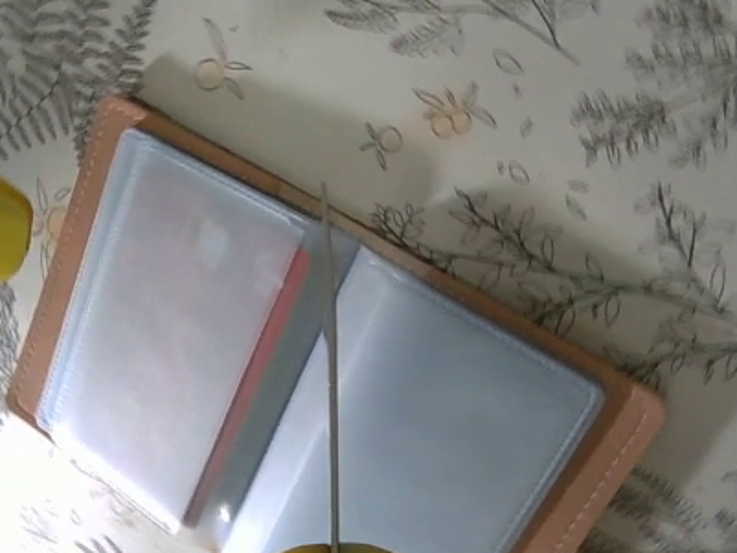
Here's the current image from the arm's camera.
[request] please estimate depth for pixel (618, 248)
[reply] About 15.4 centimeters from the camera.
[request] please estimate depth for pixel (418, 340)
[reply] About 16.1 centimeters from the camera.
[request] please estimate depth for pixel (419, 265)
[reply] About 16.6 centimeters from the camera.
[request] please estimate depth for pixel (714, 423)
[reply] About 15.1 centimeters from the camera.
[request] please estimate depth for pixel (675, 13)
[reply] About 14.5 centimeters from the camera.
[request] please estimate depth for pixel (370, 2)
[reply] About 16.7 centimeters from the camera.
